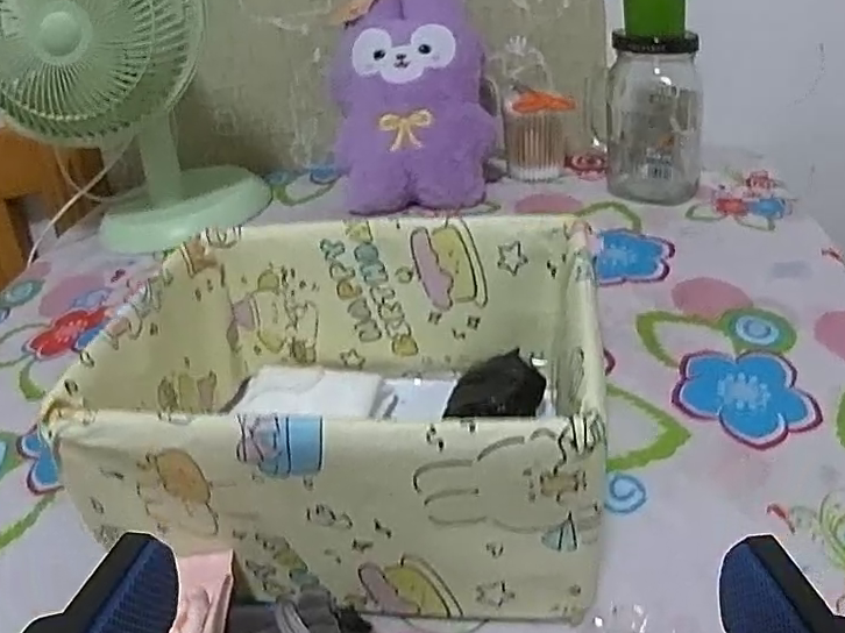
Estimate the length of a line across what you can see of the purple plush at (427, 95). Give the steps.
True size ≈ 12.3 cm
Endpoints: (336, 101), (478, 92)
Size in the image = sqrt((478 - 336)^2 + (101 - 92)^2) = 142 px
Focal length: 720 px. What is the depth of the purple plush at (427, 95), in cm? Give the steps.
Distance = focal length * true size / size in the image = 720 * 12.3 / 142 = 62.4 cm
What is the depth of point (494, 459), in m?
0.203
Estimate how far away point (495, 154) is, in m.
0.633
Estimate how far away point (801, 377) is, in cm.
35.9
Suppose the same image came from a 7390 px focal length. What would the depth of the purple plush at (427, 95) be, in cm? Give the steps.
Distance = focal length * true size / size in the image = 7390 * 12.3 / 142 = 640.1 cm
